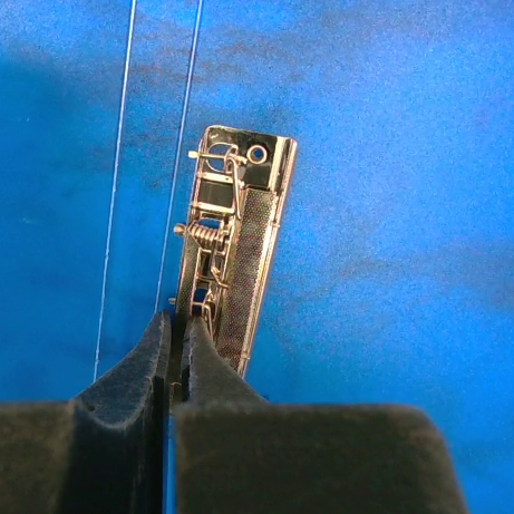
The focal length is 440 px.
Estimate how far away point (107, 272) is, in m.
0.149
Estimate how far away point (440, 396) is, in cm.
16.5
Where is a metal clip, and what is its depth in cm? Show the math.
Position in the image: (243, 167)
Edge pixels: (185, 239), (271, 258)
Size in pixels = √((271 - 185)² + (258 - 239)²) = 88 px
Real size ≈ 2.7 cm
Depth = focal length × real size / size in pixels = 440 × 2.7 / 88 = 13.5 cm
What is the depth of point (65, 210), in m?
0.142
